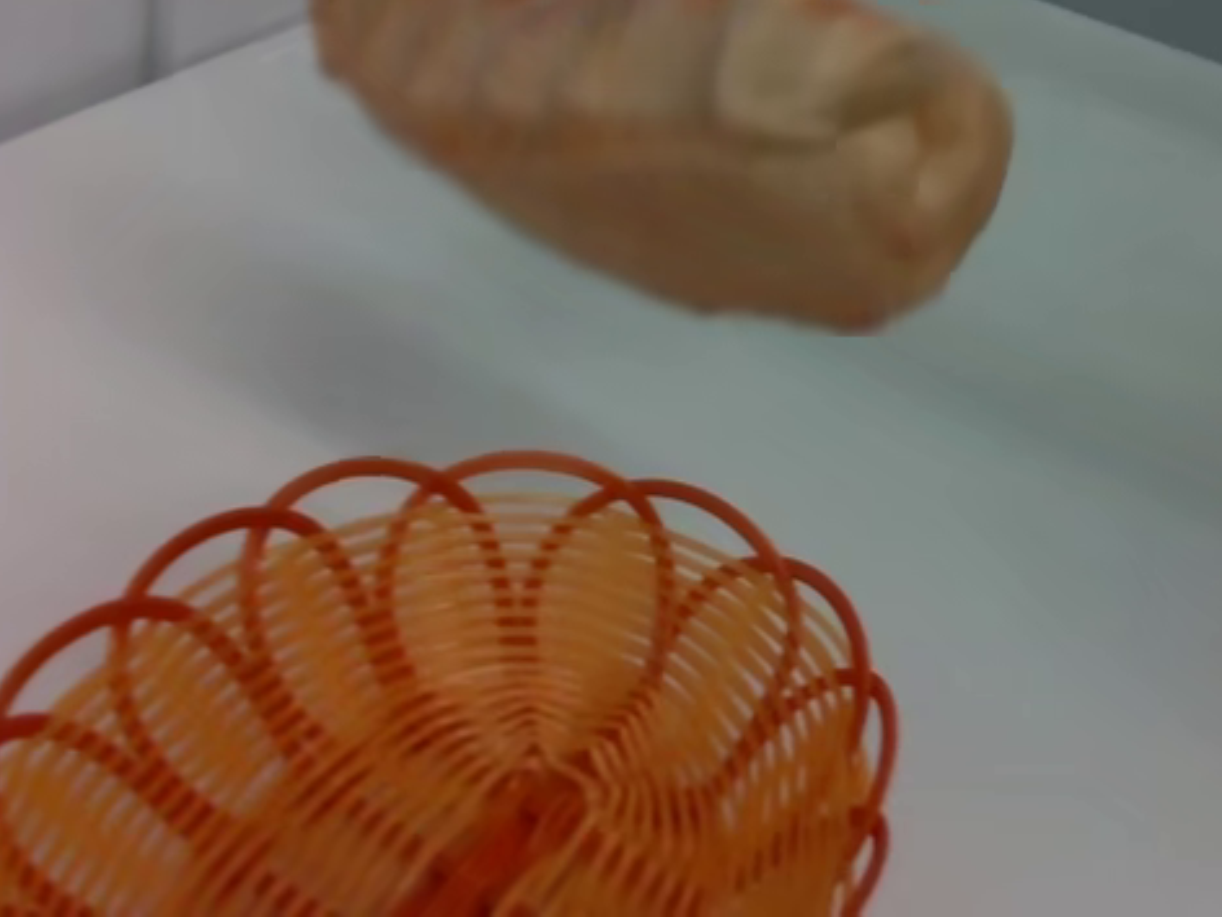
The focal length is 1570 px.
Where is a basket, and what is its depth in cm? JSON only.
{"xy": [490, 695], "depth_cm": 30.0}
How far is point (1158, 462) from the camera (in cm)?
45.0
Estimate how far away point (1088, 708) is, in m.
0.356
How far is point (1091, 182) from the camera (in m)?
0.609
